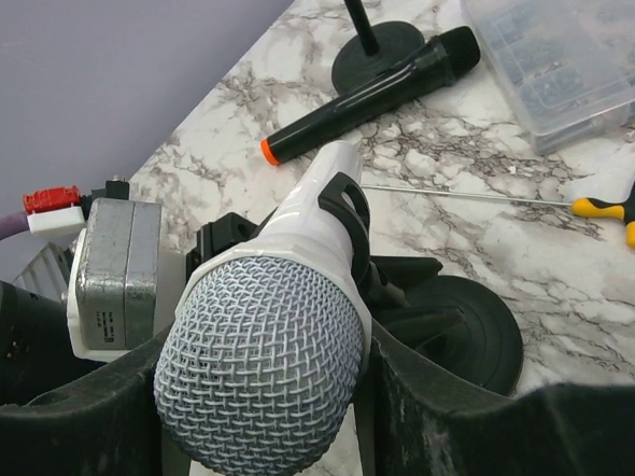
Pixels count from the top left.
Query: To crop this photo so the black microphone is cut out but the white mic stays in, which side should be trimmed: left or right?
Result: right
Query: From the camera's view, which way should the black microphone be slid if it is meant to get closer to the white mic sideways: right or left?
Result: left
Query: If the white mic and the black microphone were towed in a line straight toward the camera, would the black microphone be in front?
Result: no
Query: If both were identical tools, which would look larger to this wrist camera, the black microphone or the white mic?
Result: the white mic
